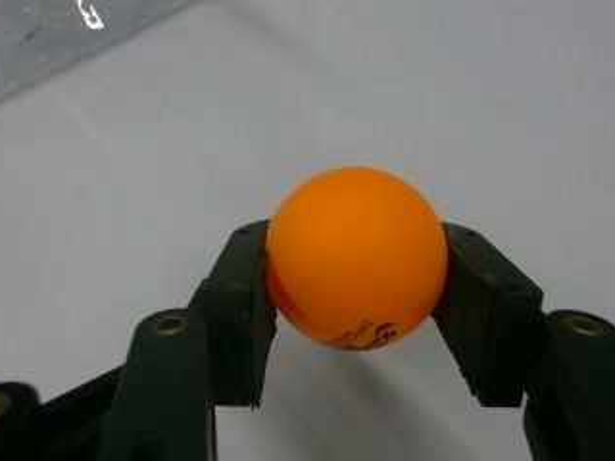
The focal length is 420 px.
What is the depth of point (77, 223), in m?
0.164
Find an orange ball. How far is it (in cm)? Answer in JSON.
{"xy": [356, 239], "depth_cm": 7.1}
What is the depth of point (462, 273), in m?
0.081
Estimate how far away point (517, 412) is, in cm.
13.0
